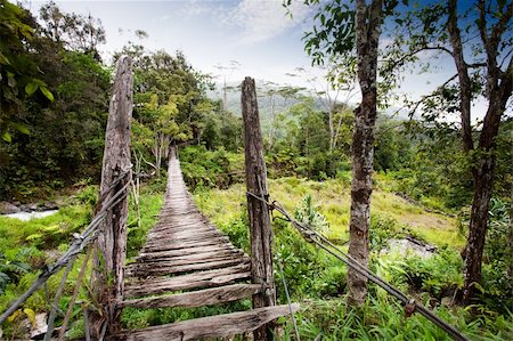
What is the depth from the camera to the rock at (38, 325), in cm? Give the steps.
Edge pixels: (43, 312), (36, 338)
Real size across the line of sight ≈ 34.8 cm
Size in the image = √((43 - 36)² + (338 - 312)²) = 27 px
Focal length ≈ 260 px
Distance = focal length × real size / size in the image = 260 × 34.8 / 27 = 335.1 cm
